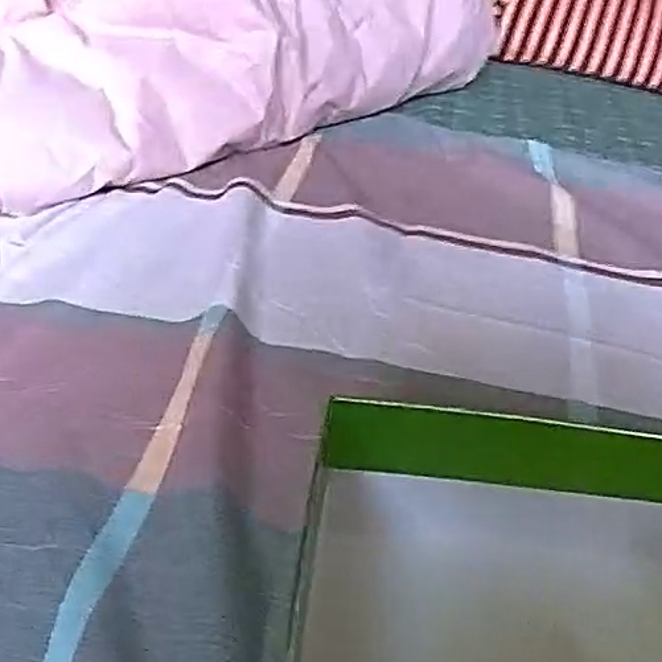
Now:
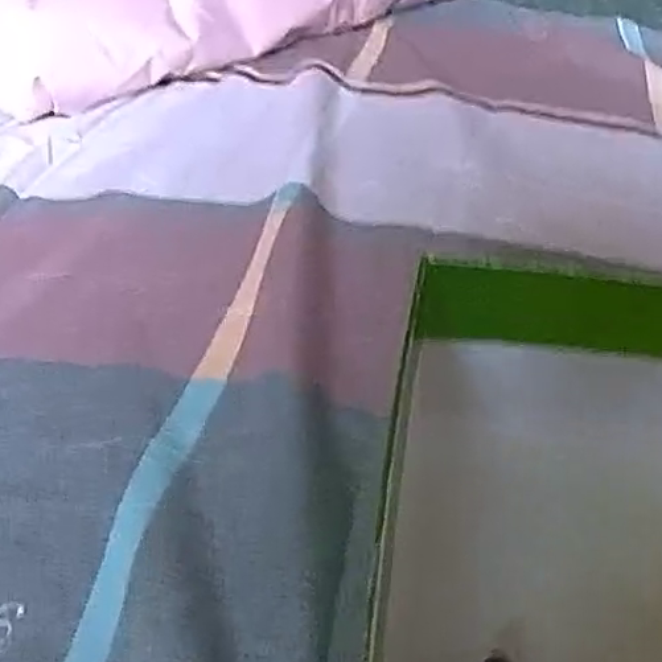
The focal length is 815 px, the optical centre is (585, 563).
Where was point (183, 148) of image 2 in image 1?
[119, 260]
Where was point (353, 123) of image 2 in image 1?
[276, 244]
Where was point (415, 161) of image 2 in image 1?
[332, 286]
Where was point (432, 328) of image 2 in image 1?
[339, 459]
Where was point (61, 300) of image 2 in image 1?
[6, 404]
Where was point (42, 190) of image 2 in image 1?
out of view
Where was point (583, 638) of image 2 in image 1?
out of view
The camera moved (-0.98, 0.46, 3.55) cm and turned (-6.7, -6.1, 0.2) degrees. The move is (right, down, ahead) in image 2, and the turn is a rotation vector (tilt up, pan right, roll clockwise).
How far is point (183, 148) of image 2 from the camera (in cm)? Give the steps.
In image 1: (119, 260)
Lens distortion: too large to triangulate
Estimated depth ≈ 37.7 cm
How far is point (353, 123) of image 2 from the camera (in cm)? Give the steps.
In image 1: (276, 244)
Lens distortion: too large to triangulate
Estimated depth ≈ 41.2 cm
